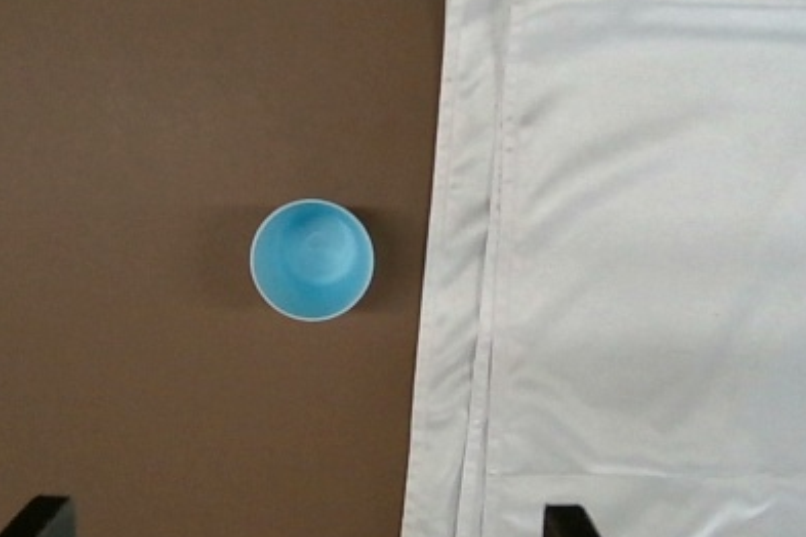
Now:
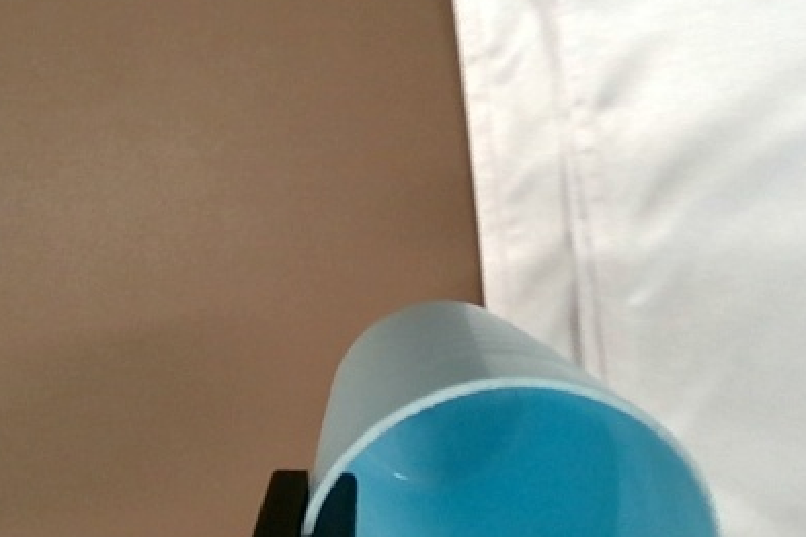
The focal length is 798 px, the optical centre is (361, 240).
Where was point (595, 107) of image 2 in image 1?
[519, 124]
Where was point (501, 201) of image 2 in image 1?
[450, 172]
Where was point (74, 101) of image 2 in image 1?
[192, 58]
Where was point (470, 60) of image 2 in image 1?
[447, 80]
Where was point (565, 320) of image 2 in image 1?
[476, 254]
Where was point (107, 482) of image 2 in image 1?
[166, 305]
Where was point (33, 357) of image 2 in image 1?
[134, 216]
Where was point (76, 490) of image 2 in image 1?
[145, 307]
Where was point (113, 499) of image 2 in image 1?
[168, 317]
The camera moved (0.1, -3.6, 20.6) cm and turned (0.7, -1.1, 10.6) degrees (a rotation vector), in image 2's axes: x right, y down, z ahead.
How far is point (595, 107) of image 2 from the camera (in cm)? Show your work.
Match in image 1: (519, 124)
Lens distortion: small
Corrected for the turn = (519, 124) rotated by (-0.7, 1.1, -10.6) degrees = (511, 105)
Disparity in x = 511 - 595 = -84 px
Pixels from centre = 511 - 361 = 150 px
Depth = (focal length * move right - pixels from centre * move ahead) / disparity = (798 * 0.1 - 150 * 20.6) / (-84) = (79.8 - 3090) / (-84) = -3010.2 / (-84) = 35.8 cm
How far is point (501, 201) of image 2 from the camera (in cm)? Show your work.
Match in image 1: (450, 172)
Lens distortion: small
Corrected for the turn = (450, 172) rotated by (-0.7, 1.1, -10.6) degrees = (452, 165)
Disparity in x = 452 - 501 = -49 px
Pixels from centre = 452 - 361 = 91 px
Depth = (focal length * move right - pixels from centre * move ahead) / disparity = (798 * 0.1 - 91 * 20.6) / (-49) = (79.8 - 1874.6) / (-49) = -1794.8 / (-49) = 36.6 cm
